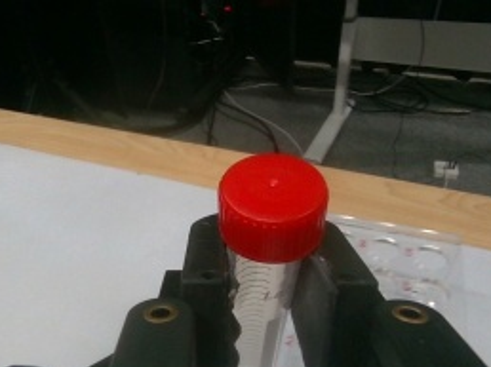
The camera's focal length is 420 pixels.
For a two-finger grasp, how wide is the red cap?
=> About 17 mm.
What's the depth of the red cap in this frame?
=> About 70 mm.
